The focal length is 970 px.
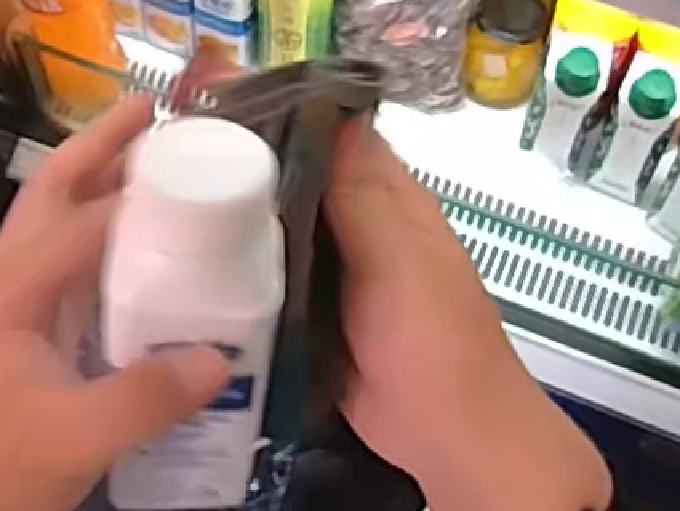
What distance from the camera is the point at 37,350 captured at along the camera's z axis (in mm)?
304

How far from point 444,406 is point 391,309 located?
1.41 inches

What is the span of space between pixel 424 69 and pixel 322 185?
521mm

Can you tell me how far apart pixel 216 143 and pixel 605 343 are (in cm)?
57.3

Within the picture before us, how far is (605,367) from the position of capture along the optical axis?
0.775 metres

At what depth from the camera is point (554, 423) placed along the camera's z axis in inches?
13.19

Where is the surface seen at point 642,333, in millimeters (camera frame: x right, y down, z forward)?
(238, 60, 768)

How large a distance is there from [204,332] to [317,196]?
2.24 inches

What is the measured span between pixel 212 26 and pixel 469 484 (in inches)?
23.23

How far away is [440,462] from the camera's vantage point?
33.1 centimetres

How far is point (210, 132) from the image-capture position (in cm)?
26.9

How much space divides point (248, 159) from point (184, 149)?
0.017 meters

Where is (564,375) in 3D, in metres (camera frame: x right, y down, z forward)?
(0.178, 0.093, 0.781)

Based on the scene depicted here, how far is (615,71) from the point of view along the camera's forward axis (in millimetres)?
748

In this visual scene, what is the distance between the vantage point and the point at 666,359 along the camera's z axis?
0.762m

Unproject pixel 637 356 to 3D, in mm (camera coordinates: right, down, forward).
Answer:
(235, 78, 772)

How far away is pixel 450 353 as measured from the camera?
314mm

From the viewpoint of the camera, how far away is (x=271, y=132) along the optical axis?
324mm
